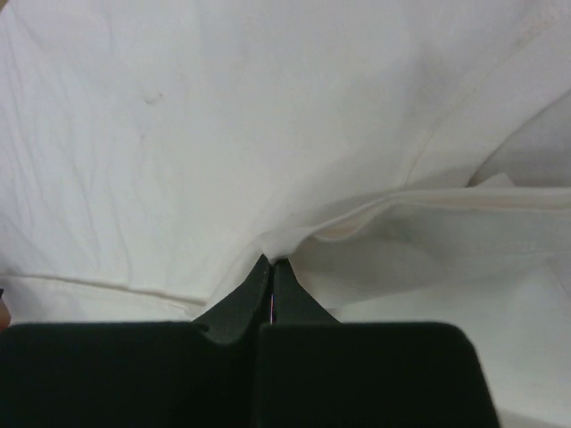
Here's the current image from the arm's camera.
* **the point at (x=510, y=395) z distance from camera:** 152mm
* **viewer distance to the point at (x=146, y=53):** 202mm
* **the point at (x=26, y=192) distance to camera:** 338mm
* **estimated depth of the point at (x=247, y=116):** 179mm
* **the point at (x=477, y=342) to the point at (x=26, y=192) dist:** 394mm
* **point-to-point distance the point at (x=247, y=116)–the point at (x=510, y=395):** 178mm
